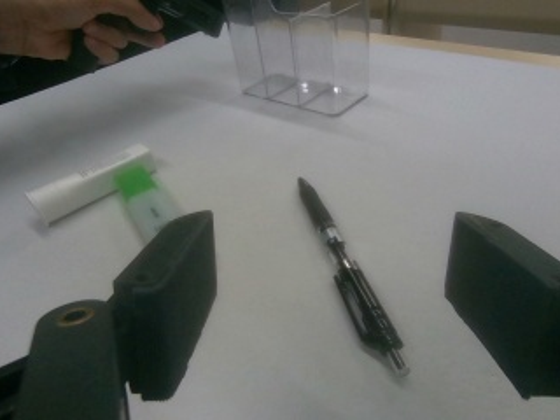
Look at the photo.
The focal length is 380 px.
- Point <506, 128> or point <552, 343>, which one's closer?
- Point <552, 343>.
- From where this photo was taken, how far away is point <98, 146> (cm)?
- 35.9 centimeters.
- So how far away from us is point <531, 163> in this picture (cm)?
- 25.7 centimeters.
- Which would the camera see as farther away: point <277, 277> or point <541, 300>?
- Point <277, 277>.
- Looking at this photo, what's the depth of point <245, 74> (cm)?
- 39.3 centimeters.
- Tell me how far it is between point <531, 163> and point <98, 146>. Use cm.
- 35.9 centimeters.
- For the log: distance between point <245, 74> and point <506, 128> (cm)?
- 24.9 centimeters.
